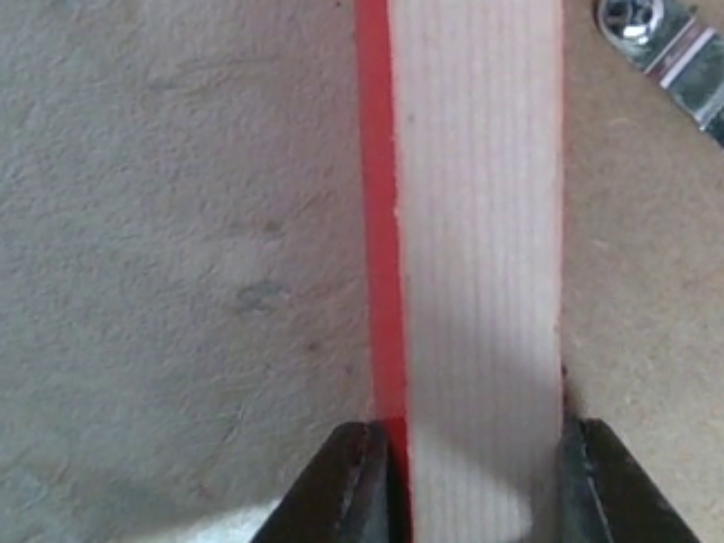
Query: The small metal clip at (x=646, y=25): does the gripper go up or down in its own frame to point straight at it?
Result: Up.
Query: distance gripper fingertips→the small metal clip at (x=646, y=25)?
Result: 2.0 in.
